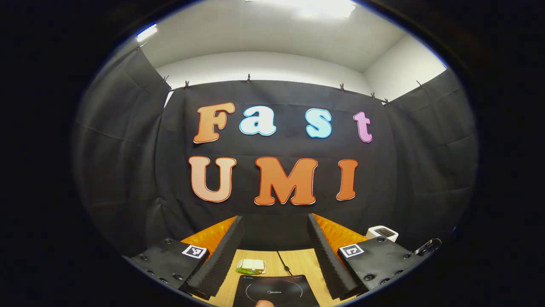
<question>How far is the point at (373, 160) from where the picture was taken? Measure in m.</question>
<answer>0.805</answer>
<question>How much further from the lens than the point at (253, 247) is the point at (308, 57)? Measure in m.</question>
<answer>1.168</answer>
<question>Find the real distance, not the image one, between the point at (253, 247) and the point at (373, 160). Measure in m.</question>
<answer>1.069</answer>
